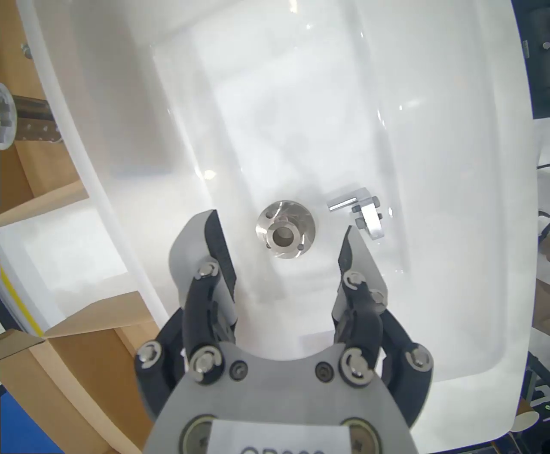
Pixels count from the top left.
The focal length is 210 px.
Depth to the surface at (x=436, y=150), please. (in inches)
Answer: 6.4 in
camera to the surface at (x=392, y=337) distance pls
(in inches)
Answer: 3.1 in
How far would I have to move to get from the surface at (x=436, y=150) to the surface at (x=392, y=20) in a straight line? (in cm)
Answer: 10.5 cm
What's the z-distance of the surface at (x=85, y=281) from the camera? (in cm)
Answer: 26.3 cm
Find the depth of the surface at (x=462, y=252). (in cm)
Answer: 18.5 cm
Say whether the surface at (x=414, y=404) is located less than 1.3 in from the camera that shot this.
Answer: No
